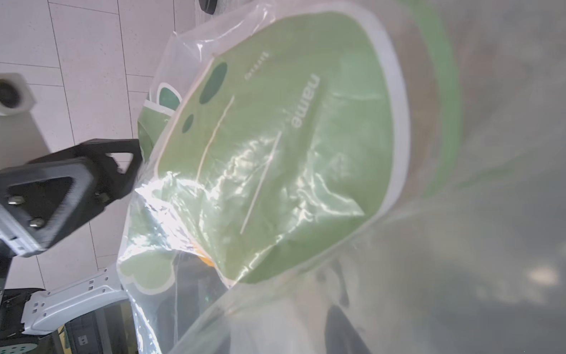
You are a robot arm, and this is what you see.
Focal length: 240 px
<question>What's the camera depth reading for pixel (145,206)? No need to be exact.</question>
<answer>roughly 14 centimetres</answer>
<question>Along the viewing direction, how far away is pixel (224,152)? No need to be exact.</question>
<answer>roughly 9 centimetres</answer>
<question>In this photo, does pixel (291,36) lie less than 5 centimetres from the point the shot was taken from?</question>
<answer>no</answer>
